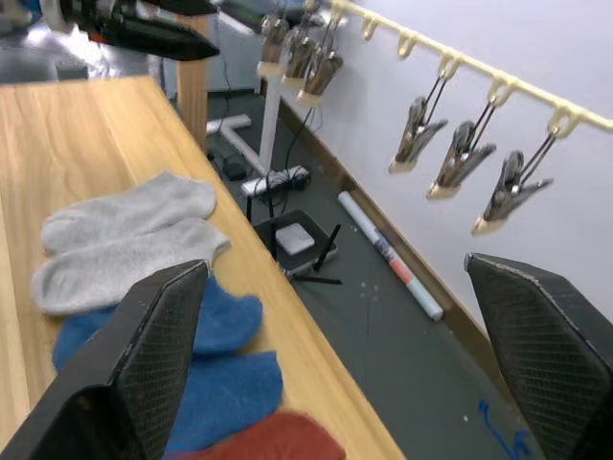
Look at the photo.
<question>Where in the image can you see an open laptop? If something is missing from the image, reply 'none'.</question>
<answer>none</answer>
